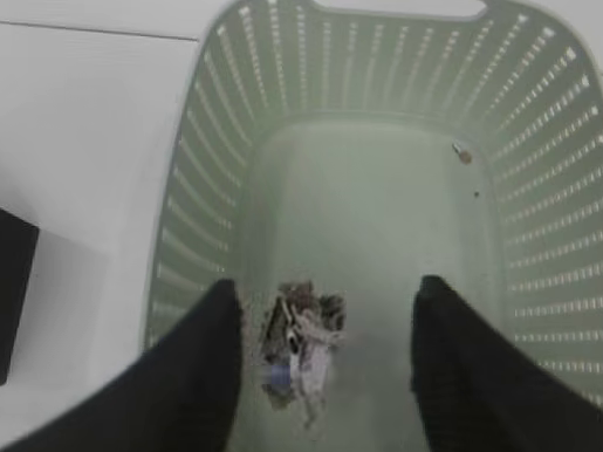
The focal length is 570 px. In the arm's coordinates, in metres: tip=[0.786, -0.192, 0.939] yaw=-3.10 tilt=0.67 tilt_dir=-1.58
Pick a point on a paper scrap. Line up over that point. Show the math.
Paper scrap: pixel (300, 349)
Spot straight below the gripper: (307, 308)
Error right in the image ≈ -0.004 m
Error up in the image ≈ -0.018 m
Image right, in the arm's axes = (cos(yaw), sin(yaw)) = (cos(-3.10), sin(-3.10)) = (-0.999, -0.042)
Image up, in the arm's axes = (-sin(yaw), cos(yaw)) = (0.042, -0.999)
Move = error right · image right + error up · image up = -0.004 · (-0.999, -0.042) + (-0.018) · (0.042, -0.999) = (0.003, 0.018) m
New position = tip + move = (0.786, -0.192) + (0.003, 0.018) = (0.789, -0.174) m
Distance to move = √(0.003² + 0.018²) = 0.018 m
Lined up before the move (within 0.02 m)? 0.018 < 0.02, so yes
